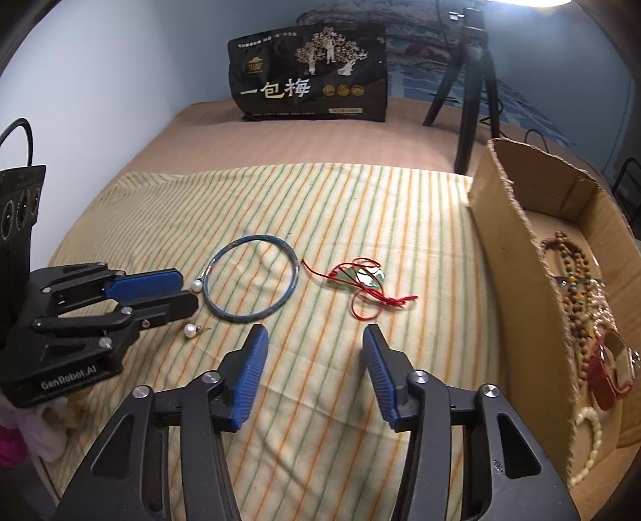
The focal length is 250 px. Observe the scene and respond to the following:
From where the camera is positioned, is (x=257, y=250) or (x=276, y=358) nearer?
(x=276, y=358)

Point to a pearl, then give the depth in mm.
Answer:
(196,286), 160 mm

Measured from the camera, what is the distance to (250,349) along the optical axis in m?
0.094

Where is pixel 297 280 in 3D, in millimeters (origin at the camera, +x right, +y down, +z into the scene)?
(-11, 9, 157)

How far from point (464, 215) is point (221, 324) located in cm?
19.9

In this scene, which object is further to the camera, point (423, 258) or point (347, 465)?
point (423, 258)

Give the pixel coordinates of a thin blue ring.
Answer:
[297,268]

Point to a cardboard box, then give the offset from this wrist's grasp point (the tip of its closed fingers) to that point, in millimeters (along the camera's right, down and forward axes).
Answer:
(517,256), offset (103, -42, -34)

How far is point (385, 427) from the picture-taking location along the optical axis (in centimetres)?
10.0

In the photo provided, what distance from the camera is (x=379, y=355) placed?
0.294ft

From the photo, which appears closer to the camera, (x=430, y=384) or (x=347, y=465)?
(x=430, y=384)

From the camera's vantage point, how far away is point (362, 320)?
13.5 cm

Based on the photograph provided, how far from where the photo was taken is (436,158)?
23.2 cm

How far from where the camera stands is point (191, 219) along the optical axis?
0.206m

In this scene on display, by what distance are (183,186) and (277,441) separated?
0.852 ft

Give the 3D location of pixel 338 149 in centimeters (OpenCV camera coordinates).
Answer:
(2.5, -13.0, 25.2)

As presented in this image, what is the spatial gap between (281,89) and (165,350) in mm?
349

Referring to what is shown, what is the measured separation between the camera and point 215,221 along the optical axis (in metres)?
0.200

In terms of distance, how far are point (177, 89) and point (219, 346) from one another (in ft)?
1.893

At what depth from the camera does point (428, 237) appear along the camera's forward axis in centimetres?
16.4
